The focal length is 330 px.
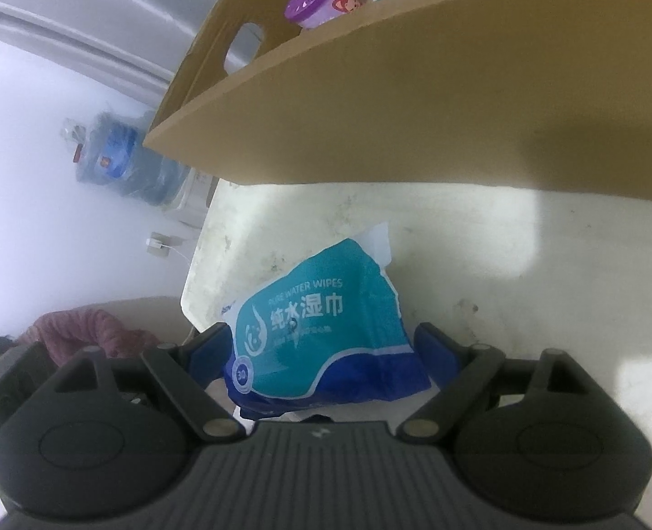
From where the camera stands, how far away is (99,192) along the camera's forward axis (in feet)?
3.591

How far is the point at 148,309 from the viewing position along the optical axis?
1320mm

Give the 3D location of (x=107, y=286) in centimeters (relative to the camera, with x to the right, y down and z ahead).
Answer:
(-88.9, 9.2, 117.9)

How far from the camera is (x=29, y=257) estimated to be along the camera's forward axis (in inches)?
36.30

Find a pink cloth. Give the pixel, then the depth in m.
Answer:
(82,328), 0.974 m

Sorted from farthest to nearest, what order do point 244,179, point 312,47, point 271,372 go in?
1. point 244,179
2. point 271,372
3. point 312,47

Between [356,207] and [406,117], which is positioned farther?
[356,207]

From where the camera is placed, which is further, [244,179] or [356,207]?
[244,179]

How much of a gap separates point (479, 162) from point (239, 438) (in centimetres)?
13.1

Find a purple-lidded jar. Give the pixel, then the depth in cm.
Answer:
(320, 0), 24.4 cm

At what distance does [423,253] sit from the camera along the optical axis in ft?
0.593

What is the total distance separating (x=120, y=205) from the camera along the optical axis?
117.1 cm

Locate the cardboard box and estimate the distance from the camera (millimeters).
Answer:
[452, 84], 84 millimeters

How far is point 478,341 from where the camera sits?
147 mm

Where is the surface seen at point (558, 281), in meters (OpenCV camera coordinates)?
(0.103, 0.008, 0.126)

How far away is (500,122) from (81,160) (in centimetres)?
128.1

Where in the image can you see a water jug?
(128, 160)

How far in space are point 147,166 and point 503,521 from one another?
1.278 metres

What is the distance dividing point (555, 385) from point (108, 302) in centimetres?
147.1

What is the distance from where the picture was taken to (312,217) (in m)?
0.253

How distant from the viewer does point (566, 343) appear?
117 millimetres
